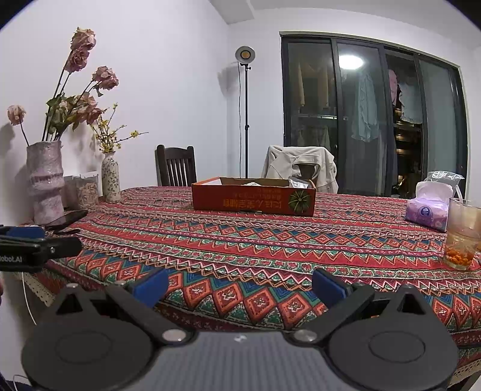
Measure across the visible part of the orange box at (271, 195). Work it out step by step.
Real size ≈ 32.0 cm
Opposite edges: (192, 191), (315, 198)
Size in the image = √((315 - 192)² + (198 - 191)²) = 123 px
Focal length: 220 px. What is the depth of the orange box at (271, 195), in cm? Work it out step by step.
Depth = focal length × real size / size in the image = 220 × 32.0 / 123 = 57.2 cm
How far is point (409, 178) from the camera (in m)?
3.000
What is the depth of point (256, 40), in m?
1.839
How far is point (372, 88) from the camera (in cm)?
206.5
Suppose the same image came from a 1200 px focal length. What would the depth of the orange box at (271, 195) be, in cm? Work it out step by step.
Depth = focal length × real size / size in the image = 1200 × 32.0 / 123 = 312.2 cm
